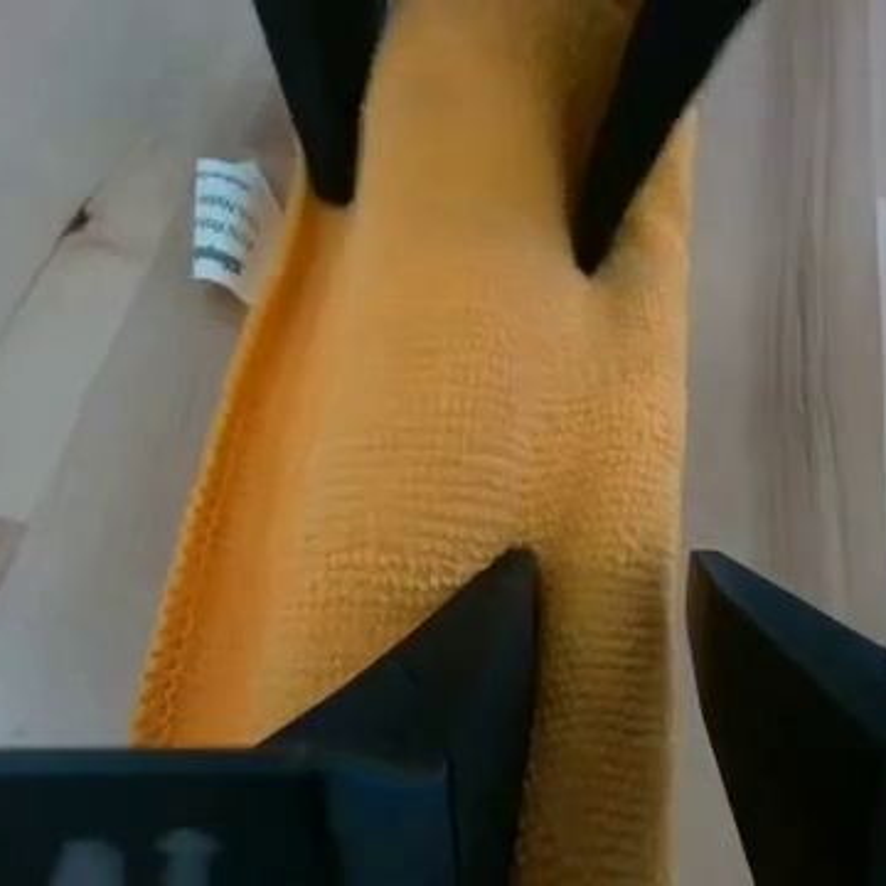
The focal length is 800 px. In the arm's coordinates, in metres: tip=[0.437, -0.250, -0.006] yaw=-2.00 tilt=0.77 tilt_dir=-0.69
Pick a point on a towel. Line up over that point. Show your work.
Towel: at (454, 417)
Going straight down, the gripper lands at: (602, 590)
Error right in the picture ~ -0.022 m
Error up in the picture ~ 0.022 m
Picture right, in the arm's axes = (cos(yaw), sin(yaw)) = (cos(-2.00), sin(-2.00)) = (-0.416, -0.909)
Picture up, in the arm's axes = (-sin(yaw), cos(yaw)) = (0.909, -0.416)
Move = error right * picture right + error up * picture up = -0.022 * (-0.416, -0.909) + 0.022 * (0.909, -0.416) = (0.029, 0.011) m
New position = tip + move = (0.437, -0.250) + (0.029, 0.011) = (0.466, -0.239) m
Distance to move = sqrt(0.029**2 + 0.011**2) = 0.031 m
Lined up before moving (within 0.02 m)? 0.031 >= 0.02, so no
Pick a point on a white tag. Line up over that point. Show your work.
White tag: at (235, 200)
Going straight down, the gripper lands at: (602, 590)
Error right in the picture ~ -0.055 m
Error up in the picture ~ 0.054 m
Picture right, in the arm's axes = (cos(yaw), sin(yaw)) = (cos(-2.00), sin(-2.00)) = (-0.416, -0.909)
Picture up, in the arm's axes = (-sin(yaw), cos(yaw)) = (0.909, -0.416)
Move = error right * picture right + error up * picture up = -0.055 * (-0.416, -0.909) + 0.054 * (0.909, -0.416) = (0.072, 0.028) m
New position = tip + move = (0.437, -0.250) + (0.072, 0.028) = (0.509, -0.222) m
Distance to move = sqrt(0.072**2 + 0.028**2) = 0.077 m
Lined up before moving (within 0.02 m)? 0.077 >= 0.02, so no
